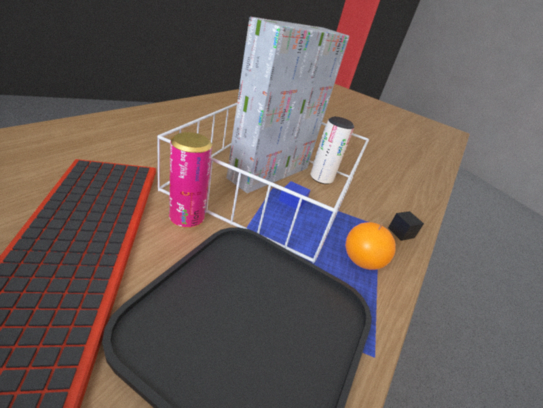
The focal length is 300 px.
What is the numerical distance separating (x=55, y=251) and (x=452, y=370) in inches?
58.14

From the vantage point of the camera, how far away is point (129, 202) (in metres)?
0.446

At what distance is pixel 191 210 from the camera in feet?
1.413

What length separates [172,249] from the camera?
41.3 centimetres

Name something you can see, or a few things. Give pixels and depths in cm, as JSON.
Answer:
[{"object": "block", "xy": [293, 199], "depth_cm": 54.7}, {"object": "cube", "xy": [405, 226], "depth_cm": 53.1}, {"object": "can", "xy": [332, 149], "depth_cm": 60.0}, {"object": "keyboard", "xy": [66, 282], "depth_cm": 32.3}]

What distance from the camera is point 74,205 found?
0.419m

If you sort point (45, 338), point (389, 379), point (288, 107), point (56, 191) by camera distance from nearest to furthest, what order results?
1. point (45, 338)
2. point (389, 379)
3. point (56, 191)
4. point (288, 107)

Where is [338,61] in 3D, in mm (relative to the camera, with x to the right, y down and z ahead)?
(123, -261, 553)

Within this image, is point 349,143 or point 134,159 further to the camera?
point 349,143

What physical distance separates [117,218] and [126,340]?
0.588 ft

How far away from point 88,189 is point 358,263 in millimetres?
417

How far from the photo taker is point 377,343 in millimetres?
363

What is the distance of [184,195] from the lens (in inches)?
16.28

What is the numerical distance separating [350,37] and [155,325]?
7.087 feet

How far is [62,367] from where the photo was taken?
0.858 ft

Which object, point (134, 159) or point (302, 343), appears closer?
point (302, 343)

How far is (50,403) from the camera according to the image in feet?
0.780

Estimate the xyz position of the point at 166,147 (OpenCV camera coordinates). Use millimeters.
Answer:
(-221, -118, 634)
